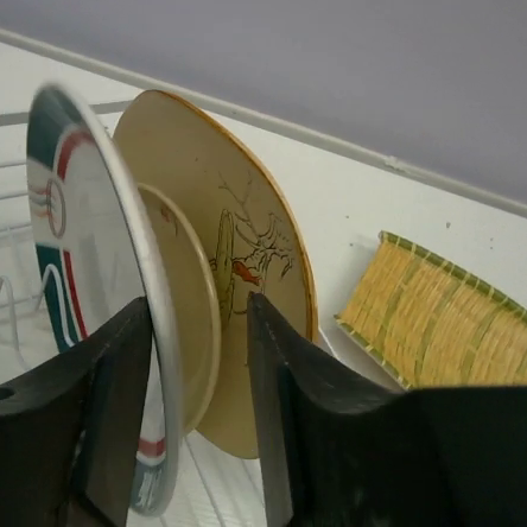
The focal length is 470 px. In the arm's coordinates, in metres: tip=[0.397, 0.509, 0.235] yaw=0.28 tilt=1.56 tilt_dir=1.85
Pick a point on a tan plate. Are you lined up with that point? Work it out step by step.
Tan plate: at (178, 152)
Where the gripper would land if lowered straight down: (130, 466)
Error right in the image ≈ -0.008 m, after correcting for the viewing angle (in raw pixels, the point is right of the landing spot)
Error up in the image ≈ 0.103 m
Image right, in the arm's axes = (cos(yaw), sin(yaw)) = (cos(0.28), sin(0.28)) = (0.961, 0.276)
Image up, in the arm's axes = (-sin(yaw), cos(yaw)) = (-0.276, 0.961)
Move = error right × image right + error up × image up = -0.008 × (0.961, 0.276) + 0.103 × (-0.276, 0.961) = (-0.036, 0.097) m
Target = tip + move = (0.397, 0.509) + (-0.036, 0.097) = (0.361, 0.606) m
Length of the move = √((-0.036)² + 0.097²) = 0.103 m
Lined up (within 0.02 m)? 0.103 ≥ 0.02, so no
